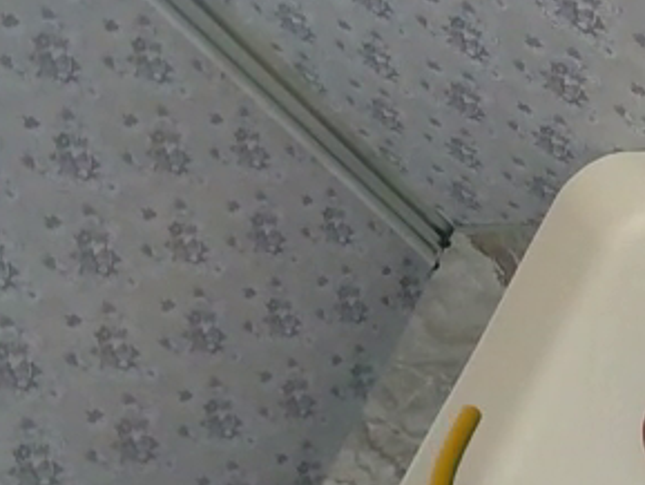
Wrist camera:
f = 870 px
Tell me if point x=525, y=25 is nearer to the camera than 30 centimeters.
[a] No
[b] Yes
a
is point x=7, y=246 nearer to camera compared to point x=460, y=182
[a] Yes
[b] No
a
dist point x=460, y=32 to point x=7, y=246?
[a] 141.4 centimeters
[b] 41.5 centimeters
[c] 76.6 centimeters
b
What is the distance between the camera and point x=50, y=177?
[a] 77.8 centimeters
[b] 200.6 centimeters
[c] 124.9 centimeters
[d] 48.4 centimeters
a
